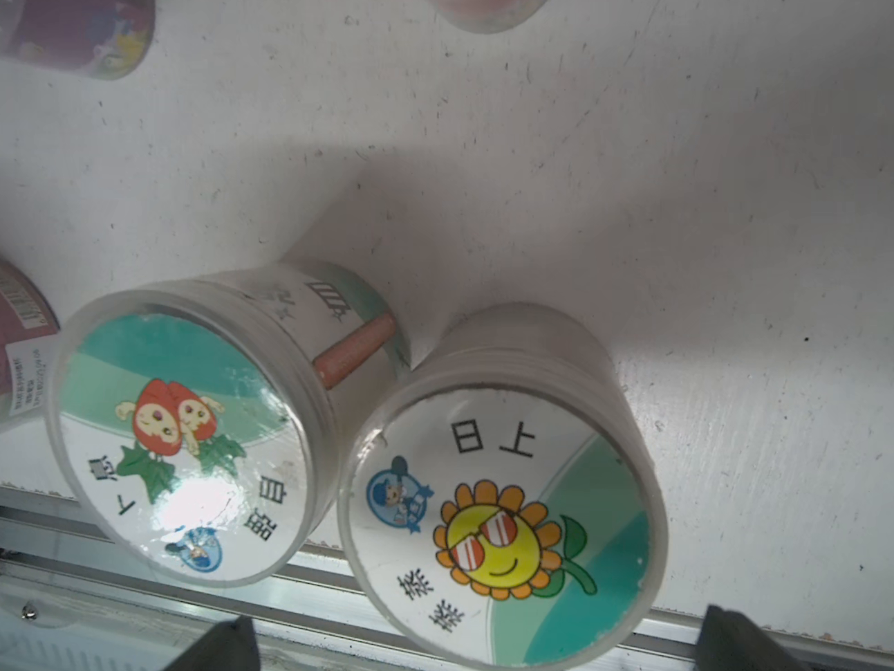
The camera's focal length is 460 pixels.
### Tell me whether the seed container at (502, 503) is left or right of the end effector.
Right

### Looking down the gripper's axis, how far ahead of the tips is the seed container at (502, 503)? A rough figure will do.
14 mm

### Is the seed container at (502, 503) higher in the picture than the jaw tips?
Yes

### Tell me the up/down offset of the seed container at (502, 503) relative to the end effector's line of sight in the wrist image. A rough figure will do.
Up: 21 mm

